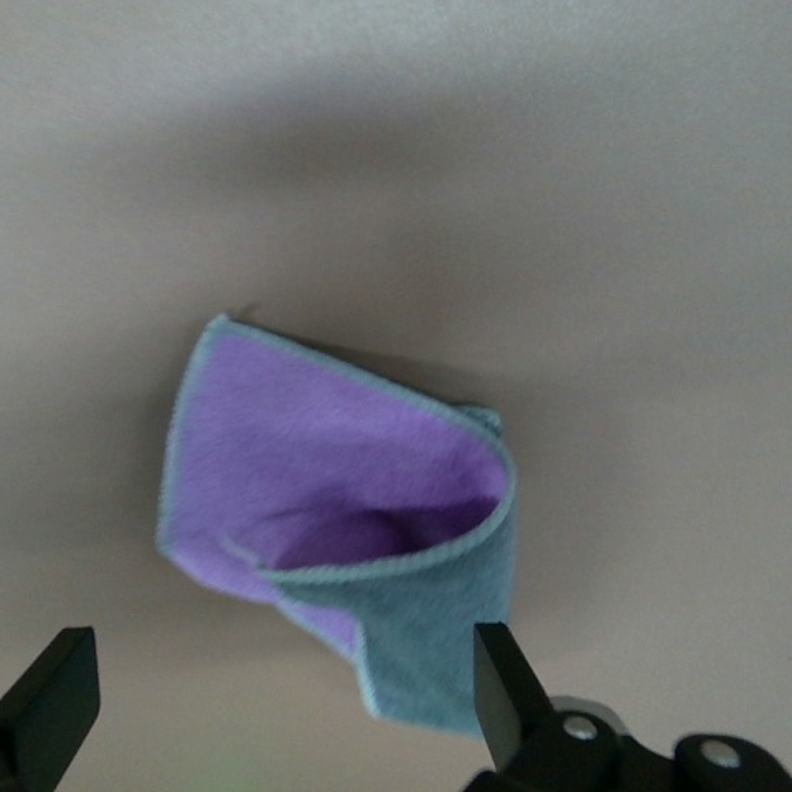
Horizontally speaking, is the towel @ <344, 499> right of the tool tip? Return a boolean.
true
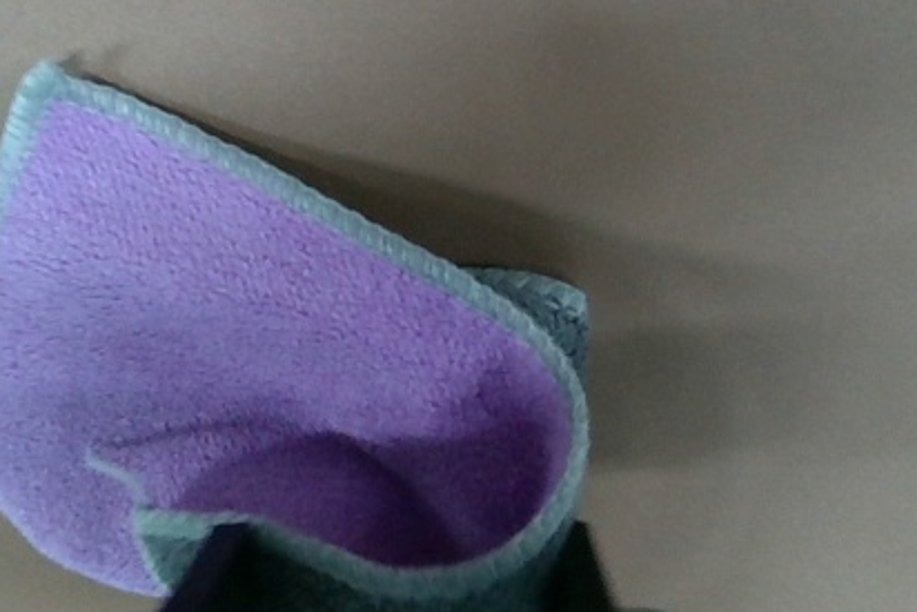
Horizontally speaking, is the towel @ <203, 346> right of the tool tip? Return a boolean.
false
